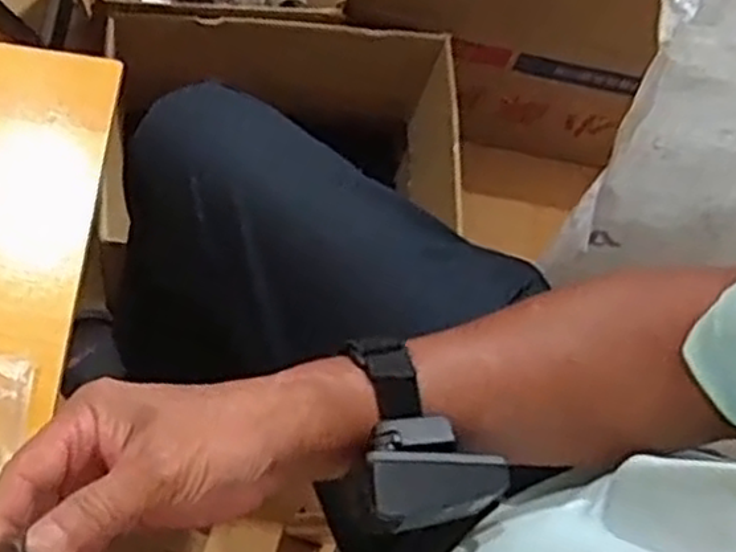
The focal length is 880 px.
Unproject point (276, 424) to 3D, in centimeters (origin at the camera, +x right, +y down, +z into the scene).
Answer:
(-4.1, 6.4, 38.0)

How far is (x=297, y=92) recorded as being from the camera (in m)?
1.023

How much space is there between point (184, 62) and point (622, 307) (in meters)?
0.663

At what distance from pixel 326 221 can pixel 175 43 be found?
0.451 meters

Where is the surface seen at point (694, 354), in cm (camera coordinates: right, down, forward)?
(13.9, 3.5, 43.0)

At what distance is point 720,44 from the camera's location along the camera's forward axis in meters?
0.575

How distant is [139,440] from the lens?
35.1cm

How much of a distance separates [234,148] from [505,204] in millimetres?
661

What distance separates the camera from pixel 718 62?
0.583 meters

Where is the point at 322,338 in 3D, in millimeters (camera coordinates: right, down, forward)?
(-35, 43, 615)

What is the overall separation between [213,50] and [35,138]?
16.66 inches

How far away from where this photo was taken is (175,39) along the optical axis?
36.69 inches

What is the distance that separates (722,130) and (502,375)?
298 millimetres

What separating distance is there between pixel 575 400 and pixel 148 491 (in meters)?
0.198

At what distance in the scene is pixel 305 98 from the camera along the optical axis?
3.391 feet

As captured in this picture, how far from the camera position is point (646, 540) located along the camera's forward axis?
346 mm

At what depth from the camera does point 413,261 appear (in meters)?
0.594

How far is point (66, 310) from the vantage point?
1.740 ft
